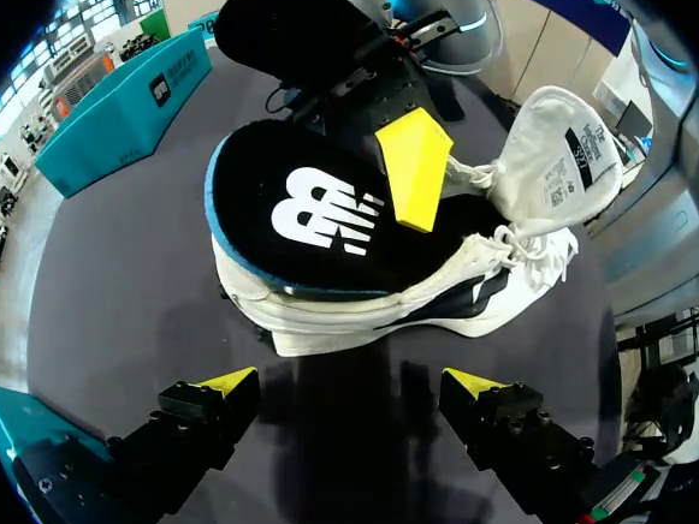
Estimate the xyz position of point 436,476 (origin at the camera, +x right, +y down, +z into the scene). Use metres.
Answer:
(0.070, 0.171, 0.141)

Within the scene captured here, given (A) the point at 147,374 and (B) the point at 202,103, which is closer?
(A) the point at 147,374

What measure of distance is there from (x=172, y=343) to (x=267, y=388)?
0.100 metres

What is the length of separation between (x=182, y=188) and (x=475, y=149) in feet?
1.256

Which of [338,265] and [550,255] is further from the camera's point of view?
[550,255]

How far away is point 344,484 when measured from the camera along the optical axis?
13.8 centimetres

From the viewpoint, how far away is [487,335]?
0.191 m

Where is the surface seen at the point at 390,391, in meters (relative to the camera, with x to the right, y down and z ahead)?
(0.031, 0.097, 0.173)

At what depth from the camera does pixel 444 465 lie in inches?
5.70

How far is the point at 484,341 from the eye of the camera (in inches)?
7.44

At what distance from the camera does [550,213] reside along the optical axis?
10.4 centimetres

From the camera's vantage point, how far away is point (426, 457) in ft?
0.488

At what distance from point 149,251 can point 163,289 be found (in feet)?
0.181

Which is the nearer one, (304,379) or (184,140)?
(304,379)

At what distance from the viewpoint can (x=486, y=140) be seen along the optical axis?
1.012ft

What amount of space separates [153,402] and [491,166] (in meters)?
0.325

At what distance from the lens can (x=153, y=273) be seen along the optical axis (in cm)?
20.6
